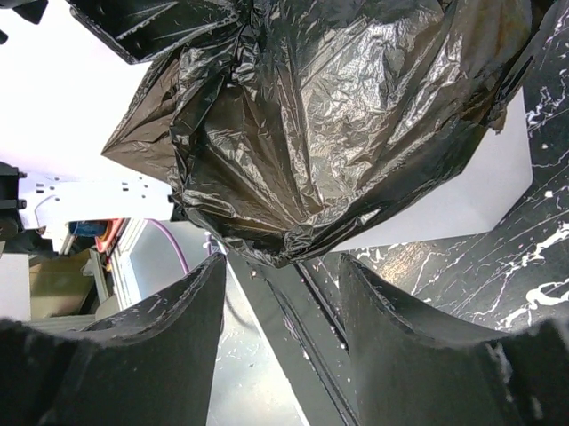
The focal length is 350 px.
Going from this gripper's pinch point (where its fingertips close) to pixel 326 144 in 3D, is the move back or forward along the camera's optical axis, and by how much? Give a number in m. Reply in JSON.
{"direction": "forward", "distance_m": 0.033}

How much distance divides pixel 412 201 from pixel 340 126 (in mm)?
58

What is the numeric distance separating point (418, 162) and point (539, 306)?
0.298 meters

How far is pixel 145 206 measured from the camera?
0.519 m

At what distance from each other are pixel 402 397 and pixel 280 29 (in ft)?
0.644

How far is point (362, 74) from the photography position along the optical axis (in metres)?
0.166

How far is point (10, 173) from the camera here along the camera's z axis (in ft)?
1.466

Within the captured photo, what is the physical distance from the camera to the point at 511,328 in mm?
346

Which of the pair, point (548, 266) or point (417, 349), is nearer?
point (417, 349)

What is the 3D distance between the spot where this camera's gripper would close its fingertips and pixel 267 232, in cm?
5.6

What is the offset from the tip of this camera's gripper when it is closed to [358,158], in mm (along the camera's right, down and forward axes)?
(36, -48, 20)

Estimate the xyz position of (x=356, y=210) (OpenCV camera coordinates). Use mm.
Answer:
(27, -2, 139)

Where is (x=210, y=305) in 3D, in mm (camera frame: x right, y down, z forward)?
(-25, 29, 114)

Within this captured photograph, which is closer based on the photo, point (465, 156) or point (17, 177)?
point (465, 156)

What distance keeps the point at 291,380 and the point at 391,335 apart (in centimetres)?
50.0

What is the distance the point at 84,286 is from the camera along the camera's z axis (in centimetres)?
312.6

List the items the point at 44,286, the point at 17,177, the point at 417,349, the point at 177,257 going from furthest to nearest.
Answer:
the point at 44,286, the point at 177,257, the point at 17,177, the point at 417,349

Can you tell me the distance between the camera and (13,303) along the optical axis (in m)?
2.245

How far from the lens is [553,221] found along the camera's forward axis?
0.333 meters

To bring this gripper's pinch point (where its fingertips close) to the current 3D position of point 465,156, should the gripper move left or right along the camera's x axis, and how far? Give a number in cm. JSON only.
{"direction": "right", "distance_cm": 7.4}

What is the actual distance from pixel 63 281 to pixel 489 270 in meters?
3.449

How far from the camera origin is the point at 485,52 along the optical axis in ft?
0.405

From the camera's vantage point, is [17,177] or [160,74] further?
[17,177]

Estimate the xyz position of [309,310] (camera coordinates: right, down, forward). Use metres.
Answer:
(0.033, 0.140, 0.522)

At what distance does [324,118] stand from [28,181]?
45.9cm

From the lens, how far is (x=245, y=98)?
24.6cm

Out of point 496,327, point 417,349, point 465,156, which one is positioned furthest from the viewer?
point 496,327
